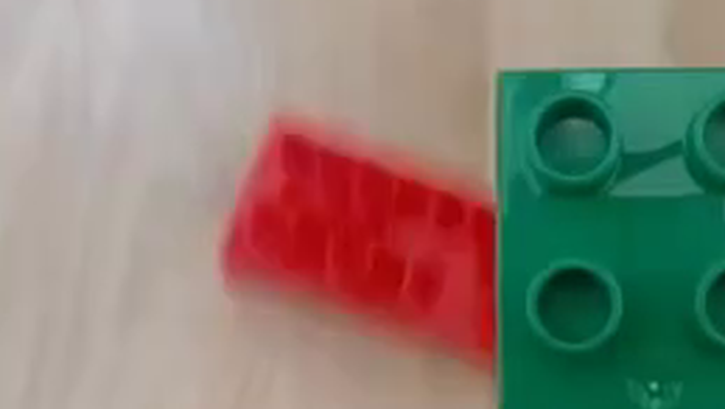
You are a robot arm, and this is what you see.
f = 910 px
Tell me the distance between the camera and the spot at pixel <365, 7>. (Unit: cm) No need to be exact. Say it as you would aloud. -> twenty-two centimetres
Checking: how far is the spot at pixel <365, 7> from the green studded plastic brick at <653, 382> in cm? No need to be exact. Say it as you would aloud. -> fifteen centimetres
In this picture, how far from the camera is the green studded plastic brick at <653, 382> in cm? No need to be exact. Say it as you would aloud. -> eight centimetres
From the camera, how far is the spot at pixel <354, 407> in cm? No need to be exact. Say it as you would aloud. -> nineteen centimetres
